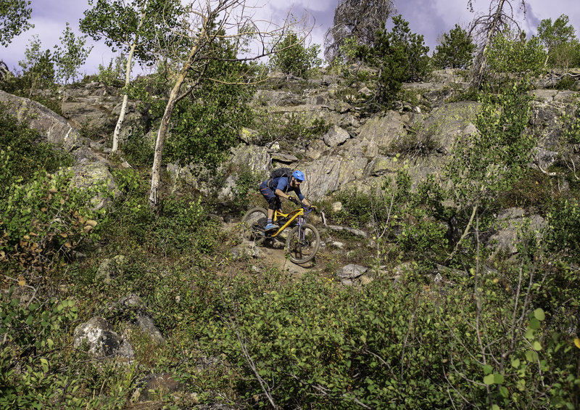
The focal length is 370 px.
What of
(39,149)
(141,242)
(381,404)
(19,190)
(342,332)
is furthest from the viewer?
(39,149)

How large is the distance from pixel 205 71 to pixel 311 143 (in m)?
9.16

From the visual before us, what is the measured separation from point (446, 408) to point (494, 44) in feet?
81.3

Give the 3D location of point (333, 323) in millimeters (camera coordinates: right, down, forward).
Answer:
(501, 1373, 4266)

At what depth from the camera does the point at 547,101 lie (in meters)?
19.7

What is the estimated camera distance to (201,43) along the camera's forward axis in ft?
38.5

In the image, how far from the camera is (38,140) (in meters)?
15.6

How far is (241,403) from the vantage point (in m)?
4.30

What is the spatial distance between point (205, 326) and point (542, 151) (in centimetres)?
1758

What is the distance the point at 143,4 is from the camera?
20.7 metres

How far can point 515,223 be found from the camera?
930 cm

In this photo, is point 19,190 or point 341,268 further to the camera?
point 341,268

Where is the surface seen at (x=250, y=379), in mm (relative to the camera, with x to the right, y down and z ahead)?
(-403, 1781, 3742)

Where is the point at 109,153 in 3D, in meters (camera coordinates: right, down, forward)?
(-9.20, -2.62, 18.67)

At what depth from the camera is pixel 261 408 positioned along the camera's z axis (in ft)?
14.1

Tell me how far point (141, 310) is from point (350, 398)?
5352 mm

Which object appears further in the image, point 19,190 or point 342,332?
point 19,190

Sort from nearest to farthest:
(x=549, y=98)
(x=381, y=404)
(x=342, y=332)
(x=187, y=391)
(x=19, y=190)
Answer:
(x=381, y=404), (x=342, y=332), (x=187, y=391), (x=19, y=190), (x=549, y=98)

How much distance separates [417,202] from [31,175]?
12645 millimetres

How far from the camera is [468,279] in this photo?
14.6ft

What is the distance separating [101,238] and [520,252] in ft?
33.7

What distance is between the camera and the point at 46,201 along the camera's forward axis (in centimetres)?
703

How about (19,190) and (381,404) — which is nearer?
(381,404)
